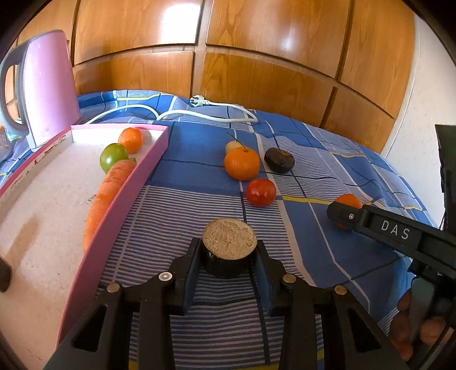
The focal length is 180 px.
Imagine the robot picked up the small orange near (x=130, y=139) and placed it at the carrot. Would it have moved the object closer to the camera or farther from the camera?
Answer:
closer
To move the small orange near (x=130, y=139) onto the spot where the pink tray near (x=134, y=185) is, which way and how far in camera left/right, up/down and forward/back? In inches, please.
Answer:
right 1.4, then down 2.3, then back 1.7
Considering only width, is the red tomato near (x=260, y=192) too wide to pass between fingers opened to 0.7 inches? Return a boolean.
Answer:
true
Given the small orange near (x=130, y=139), is the red tomato near (x=260, y=192) left or right of it in the image?
Answer:
right
If the red tomato near (x=260, y=192) stays put, which way does the green fruit near (x=113, y=156) go to reach it, right or left?
Answer:
right
What is the camera-frame offset (left/right, up/down, forward/back) of the carrot near (x=107, y=193) relative to the red tomato near (x=260, y=192)? In inches, please.
Answer:
left 4.6, then down 0.1, then back 2.0
